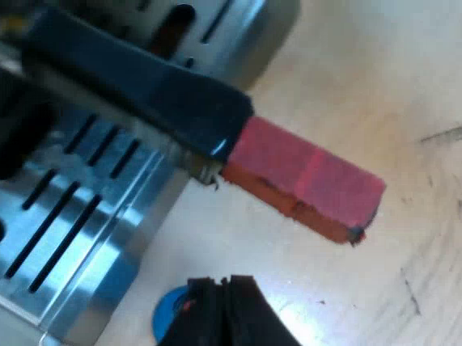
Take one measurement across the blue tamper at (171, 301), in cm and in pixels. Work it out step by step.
Physical span ≈ 3.5 cm
Edge pixels: (152, 332), (182, 285)
Apparent span = √((182 − 152)² + (332 − 285)²) = 56 px
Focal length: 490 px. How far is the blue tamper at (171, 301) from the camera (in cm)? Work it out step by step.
Distance from the camera = focal length × physical span / apparent span = 490 × 3.5 / 56 = 30.6 cm
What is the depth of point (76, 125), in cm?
29.7
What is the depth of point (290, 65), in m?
0.38
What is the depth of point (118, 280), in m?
0.29
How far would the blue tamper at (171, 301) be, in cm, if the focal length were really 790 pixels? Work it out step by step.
Distance from the camera = focal length × physical span / apparent span = 790 × 3.5 / 56 = 49.4 cm
